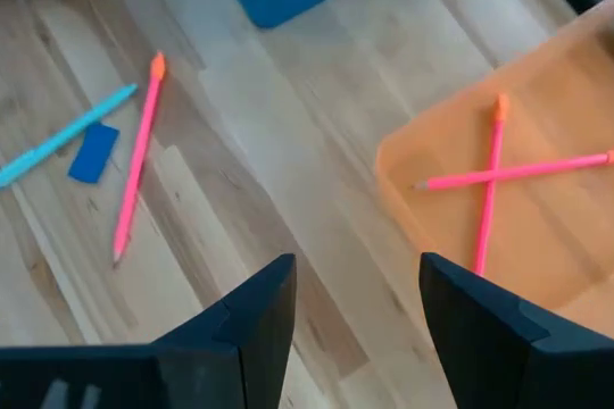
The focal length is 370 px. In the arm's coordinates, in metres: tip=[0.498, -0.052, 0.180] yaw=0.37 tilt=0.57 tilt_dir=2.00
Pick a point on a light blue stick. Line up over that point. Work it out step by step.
Light blue stick: at (31, 158)
Going straight down, the gripper lands at: (350, 278)
Gap right in the image ≈ -0.262 m
Gap up in the image ≈ 0.095 m
Image right, in the arm's axes = (cos(yaw), sin(yaw)) = (cos(0.37), sin(0.37)) = (0.932, 0.362)
Image up, in the arm's axes = (-sin(yaw), cos(yaw)) = (-0.362, 0.932)
Move = gap right * image right + gap up * image up = -0.262 * (0.932, 0.362) + 0.095 * (-0.362, 0.932) = (-0.279, -0.006) m
Target = tip + move = (0.498, -0.052) + (-0.279, -0.006) = (0.219, -0.058) m
Distance to move = sqrt((-0.279)^2 + (-0.006)^2) = 0.279 m
Lined up to begin with (within 0.02 m)? 0.279 >= 0.02, so no
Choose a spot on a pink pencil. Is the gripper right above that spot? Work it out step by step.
Pink pencil: at (157, 63)
Going straight down, the gripper lands at: (350, 278)
Gap right in the image ≈ -0.164 m
Gap up in the image ≈ 0.180 m
Image right, in the arm's axes = (cos(yaw), sin(yaw)) = (cos(0.37), sin(0.37)) = (0.932, 0.362)
Image up, in the arm's axes = (-sin(yaw), cos(yaw)) = (-0.362, 0.932)
Move = gap right * image right + gap up * image up = -0.164 * (0.932, 0.362) + 0.180 * (-0.362, 0.932) = (-0.218, 0.108) m
Target = tip + move = (0.498, -0.052) + (-0.218, 0.108) = (0.280, 0.056) m
Distance to move = sqrt((-0.218)^2 + 0.108^2) = 0.243 m
Lined up (within 0.02 m)? 0.243 >= 0.02, so no
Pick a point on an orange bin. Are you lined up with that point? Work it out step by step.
Orange bin: at (587, 253)
Going straight down, the gripper lands at: (350, 278)
Gap right in the image ≈ 0.191 m
Gap up in the image ≈ 0.018 m
Image right, in the arm's axes = (cos(yaw), sin(yaw)) = (cos(0.37), sin(0.37)) = (0.932, 0.362)
Image up, in the arm's axes = (-sin(yaw), cos(yaw)) = (-0.362, 0.932)
Move = gap right * image right + gap up * image up = 0.191 * (0.932, 0.362) + 0.018 * (-0.362, 0.932) = (0.171, 0.086) m
Target = tip + move = (0.498, -0.052) + (0.171, 0.086) = (0.669, 0.034) m
Distance to move = sqrt(0.171^2 + 0.086^2) = 0.191 m
Lined up (within 0.02 m)? 0.191 >= 0.02, so no
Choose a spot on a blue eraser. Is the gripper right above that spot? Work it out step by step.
Blue eraser: at (101, 135)
Going straight down, the gripper lands at: (350, 278)
Gap right in the image ≈ -0.207 m
Gap up in the image ≈ 0.117 m
Image right, in the arm's axes = (cos(yaw), sin(yaw)) = (cos(0.37), sin(0.37)) = (0.932, 0.362)
Image up, in the arm's axes = (-sin(yaw), cos(yaw)) = (-0.362, 0.932)
Move = gap right * image right + gap up * image up = -0.207 * (0.932, 0.362) + 0.117 * (-0.362, 0.932) = (-0.235, 0.034) m
Target = tip + move = (0.498, -0.052) + (-0.235, 0.034) = (0.263, -0.018) m
Distance to move = sqrt((-0.235)^2 + 0.034^2) = 0.237 m
Lined up (within 0.02 m)? 0.237 >= 0.02, so no
